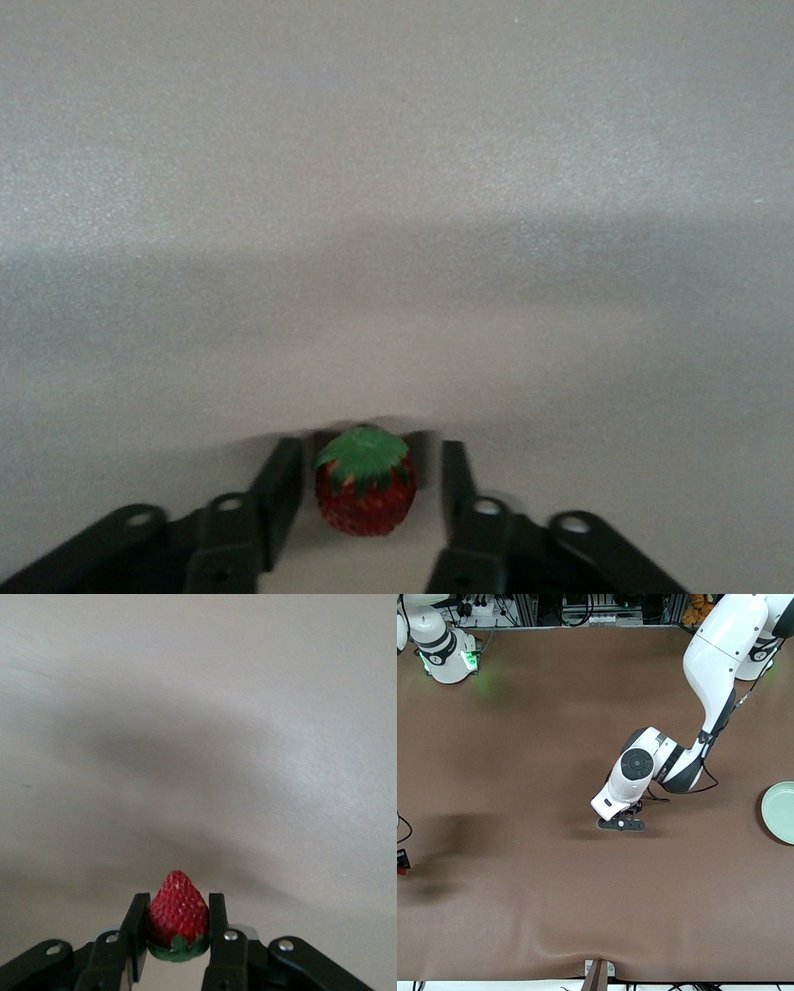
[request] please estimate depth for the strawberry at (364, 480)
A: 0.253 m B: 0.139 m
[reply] B
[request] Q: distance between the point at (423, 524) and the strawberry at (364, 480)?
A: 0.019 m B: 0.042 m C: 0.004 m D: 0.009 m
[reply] B
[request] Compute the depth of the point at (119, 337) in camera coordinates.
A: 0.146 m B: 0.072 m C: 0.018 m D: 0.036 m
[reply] A
